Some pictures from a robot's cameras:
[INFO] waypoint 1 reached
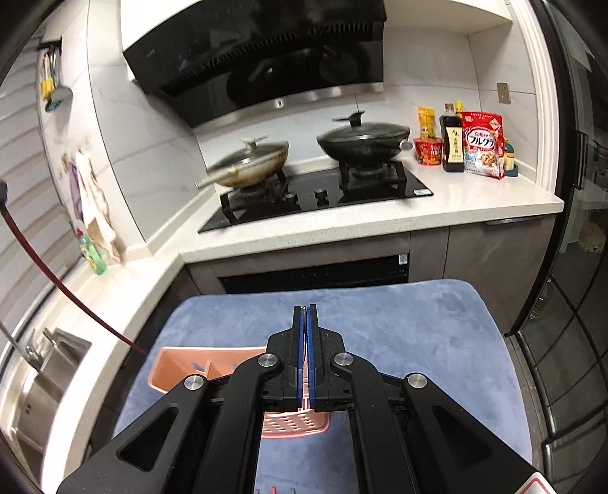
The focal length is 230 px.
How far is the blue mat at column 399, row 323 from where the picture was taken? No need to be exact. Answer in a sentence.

The distance from the camera to the blue mat at column 399, row 323 comes out to 37 cm.

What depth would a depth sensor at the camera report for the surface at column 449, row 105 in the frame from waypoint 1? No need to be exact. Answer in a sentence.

The surface at column 449, row 105 in the frame from waypoint 1 has a depth from the camera of 60 cm.

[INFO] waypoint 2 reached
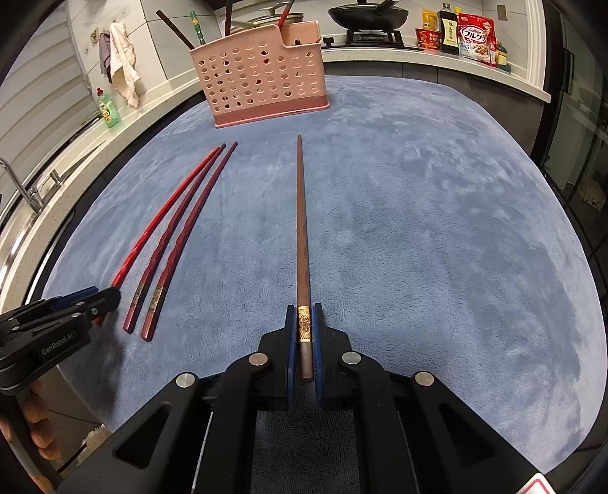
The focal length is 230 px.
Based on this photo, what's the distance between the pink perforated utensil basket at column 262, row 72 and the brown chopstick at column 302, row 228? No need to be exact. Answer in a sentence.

The distance from the pink perforated utensil basket at column 262, row 72 to the brown chopstick at column 302, row 228 is 25 cm.

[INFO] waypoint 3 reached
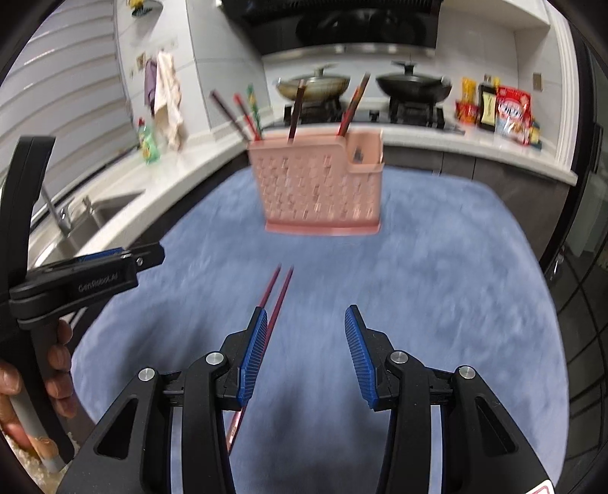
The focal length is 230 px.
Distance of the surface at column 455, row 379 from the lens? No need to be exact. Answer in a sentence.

The distance between the lens and the surface at column 455, row 379 is 6 cm.

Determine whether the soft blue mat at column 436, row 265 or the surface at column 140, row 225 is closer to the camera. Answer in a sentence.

Measured from the camera, the closer of the soft blue mat at column 436, row 265 and the surface at column 140, row 225 is the soft blue mat at column 436, row 265.

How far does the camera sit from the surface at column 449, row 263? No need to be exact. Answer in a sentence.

From where the picture was taken, the surface at column 449, row 263 is about 28 cm away.

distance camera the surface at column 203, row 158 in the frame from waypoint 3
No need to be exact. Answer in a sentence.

The surface at column 203, row 158 in the frame from waypoint 3 has a depth from the camera of 64 cm.

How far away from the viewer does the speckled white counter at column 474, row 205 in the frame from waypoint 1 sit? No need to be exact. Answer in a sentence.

Along the camera's viewing axis, the speckled white counter at column 474, row 205 in the frame from waypoint 1 is 51 cm out.

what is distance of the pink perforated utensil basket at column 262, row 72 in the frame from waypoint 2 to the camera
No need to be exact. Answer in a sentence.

The distance from the camera to the pink perforated utensil basket at column 262, row 72 in the frame from waypoint 2 is 25 cm.

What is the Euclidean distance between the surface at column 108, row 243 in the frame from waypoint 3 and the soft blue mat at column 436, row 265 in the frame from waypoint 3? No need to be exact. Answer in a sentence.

The segment joining the surface at column 108, row 243 in the frame from waypoint 3 and the soft blue mat at column 436, row 265 in the frame from waypoint 3 has a length of 56 cm.

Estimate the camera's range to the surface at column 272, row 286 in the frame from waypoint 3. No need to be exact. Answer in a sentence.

The camera sees the surface at column 272, row 286 in the frame from waypoint 3 at a depth of 29 cm.

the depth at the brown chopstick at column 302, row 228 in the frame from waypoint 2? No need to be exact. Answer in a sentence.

Measured from the camera, the brown chopstick at column 302, row 228 in the frame from waypoint 2 is 16 cm away.

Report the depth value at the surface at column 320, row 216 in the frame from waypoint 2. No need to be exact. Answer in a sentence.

The camera sees the surface at column 320, row 216 in the frame from waypoint 2 at a depth of 17 cm.

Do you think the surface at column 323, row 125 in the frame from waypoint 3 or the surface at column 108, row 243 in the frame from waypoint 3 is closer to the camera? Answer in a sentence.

Of the surface at column 108, row 243 in the frame from waypoint 3 and the surface at column 323, row 125 in the frame from waypoint 3, the one nearer the lens is the surface at column 108, row 243 in the frame from waypoint 3.

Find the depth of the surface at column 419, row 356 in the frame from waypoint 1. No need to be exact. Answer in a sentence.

The surface at column 419, row 356 in the frame from waypoint 1 has a depth from the camera of 31 cm.

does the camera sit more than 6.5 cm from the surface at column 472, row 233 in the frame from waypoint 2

Yep.

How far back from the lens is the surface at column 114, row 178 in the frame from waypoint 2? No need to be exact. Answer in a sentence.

From the lens, the surface at column 114, row 178 in the frame from waypoint 2 is about 32 cm away.

